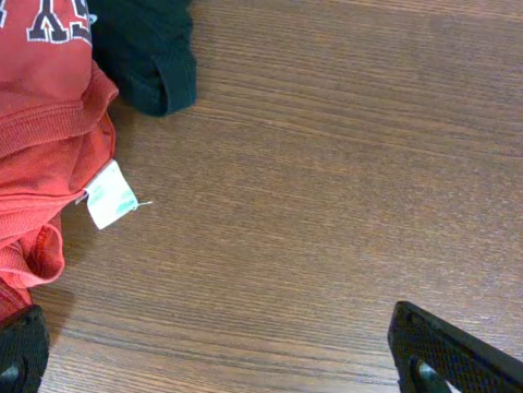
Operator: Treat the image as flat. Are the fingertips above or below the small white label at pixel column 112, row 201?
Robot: The fingertips appear below the small white label at pixel column 112, row 201 in the image.
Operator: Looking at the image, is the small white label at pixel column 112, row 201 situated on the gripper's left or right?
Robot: Left, I think.
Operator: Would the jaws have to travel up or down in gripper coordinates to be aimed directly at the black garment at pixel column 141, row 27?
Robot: It's up in the gripper's frame.
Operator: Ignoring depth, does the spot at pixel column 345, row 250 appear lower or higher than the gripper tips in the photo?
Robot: In the photo, the spot at pixel column 345, row 250 appears higher than the gripper tips.
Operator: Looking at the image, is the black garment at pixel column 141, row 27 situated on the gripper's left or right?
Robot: Left, I think.
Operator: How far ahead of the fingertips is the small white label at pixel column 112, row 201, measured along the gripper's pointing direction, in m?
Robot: Something like 0.146 meters.
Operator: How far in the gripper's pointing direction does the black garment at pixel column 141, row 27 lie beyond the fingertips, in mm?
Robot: Something like 189 millimeters.
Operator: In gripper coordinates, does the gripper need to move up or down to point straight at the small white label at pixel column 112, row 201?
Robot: You'd move down.
